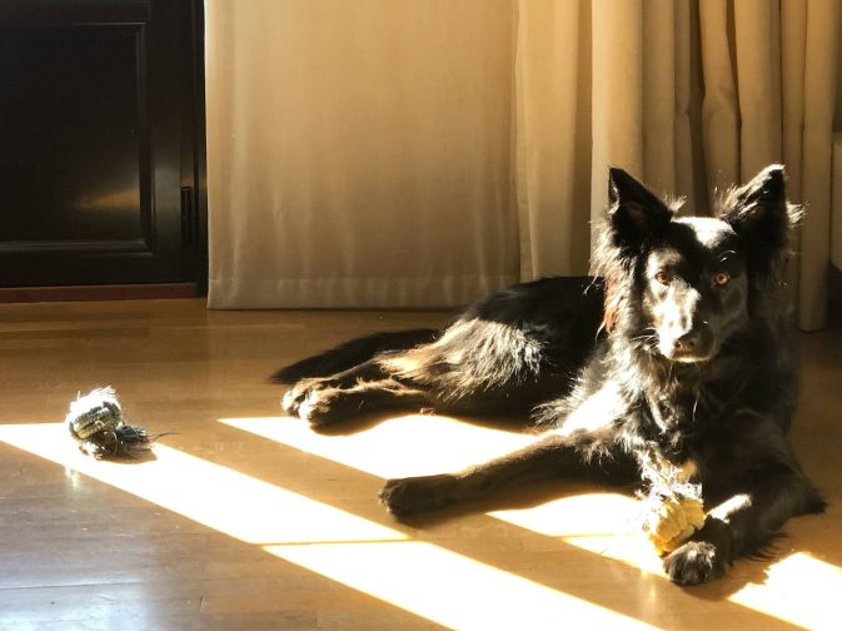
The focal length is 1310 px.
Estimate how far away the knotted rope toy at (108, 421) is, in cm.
249.8
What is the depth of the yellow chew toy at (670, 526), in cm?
210.9
